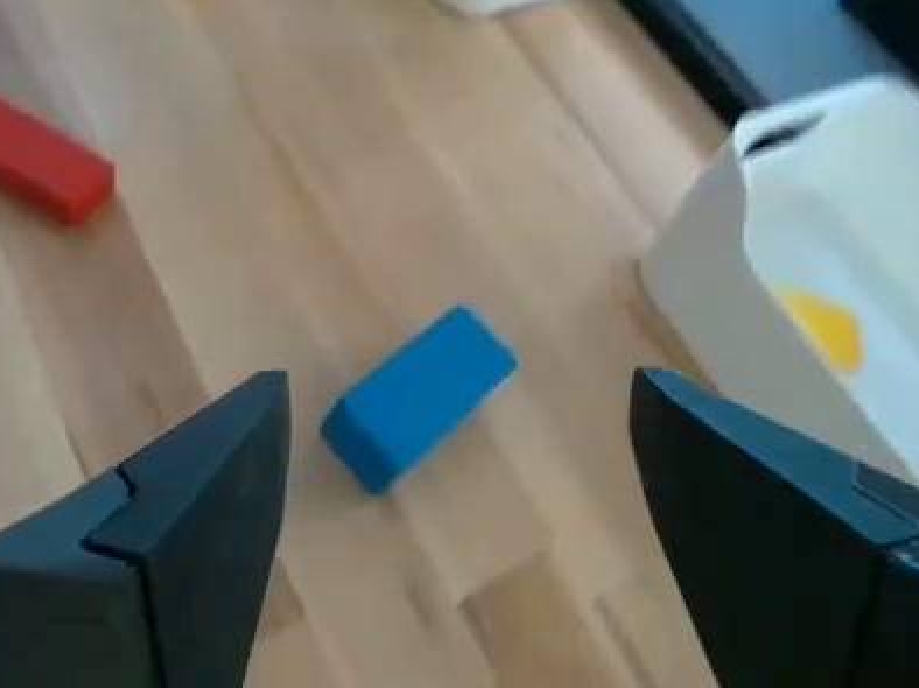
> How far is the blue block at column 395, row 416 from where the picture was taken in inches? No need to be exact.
9 inches
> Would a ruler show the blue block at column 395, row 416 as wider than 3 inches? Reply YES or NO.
NO
